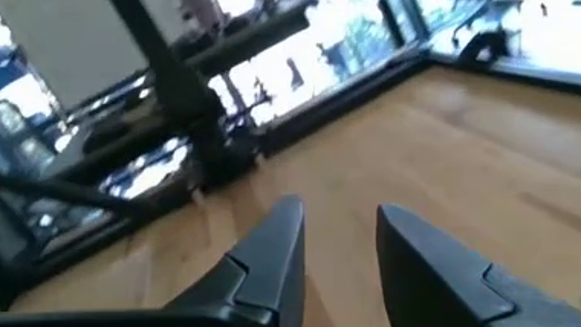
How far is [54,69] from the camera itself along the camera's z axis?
10.636 feet

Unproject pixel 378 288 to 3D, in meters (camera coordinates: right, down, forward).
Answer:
(0.068, 0.095, 0.385)

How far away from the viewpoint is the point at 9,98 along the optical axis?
11.301 ft

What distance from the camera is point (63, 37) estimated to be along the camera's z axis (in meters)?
3.19

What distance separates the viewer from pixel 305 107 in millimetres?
824

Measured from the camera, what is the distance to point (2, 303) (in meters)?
0.74

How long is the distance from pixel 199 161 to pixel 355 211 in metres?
0.33

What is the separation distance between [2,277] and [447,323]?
0.82 metres

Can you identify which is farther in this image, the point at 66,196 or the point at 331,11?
the point at 331,11

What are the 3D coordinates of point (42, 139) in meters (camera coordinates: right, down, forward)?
(-1.652, -0.161, 3.345)

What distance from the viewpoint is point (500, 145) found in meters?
0.48

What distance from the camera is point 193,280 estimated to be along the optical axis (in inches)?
21.21

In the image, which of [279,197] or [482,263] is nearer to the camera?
[482,263]

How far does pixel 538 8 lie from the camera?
3432mm

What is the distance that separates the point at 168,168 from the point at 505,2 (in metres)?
3.45

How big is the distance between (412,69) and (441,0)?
3.09 meters

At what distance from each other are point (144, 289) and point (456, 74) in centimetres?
50.2

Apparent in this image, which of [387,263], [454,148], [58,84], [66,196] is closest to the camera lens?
[387,263]

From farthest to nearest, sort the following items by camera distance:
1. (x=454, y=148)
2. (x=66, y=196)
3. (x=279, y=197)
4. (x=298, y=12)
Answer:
1. (x=298, y=12)
2. (x=66, y=196)
3. (x=279, y=197)
4. (x=454, y=148)

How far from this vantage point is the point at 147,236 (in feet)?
2.35

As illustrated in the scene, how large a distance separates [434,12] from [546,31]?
0.81 metres

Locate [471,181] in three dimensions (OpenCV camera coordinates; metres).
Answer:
(0.166, 0.016, 0.449)

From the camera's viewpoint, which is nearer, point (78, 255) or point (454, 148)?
point (454, 148)
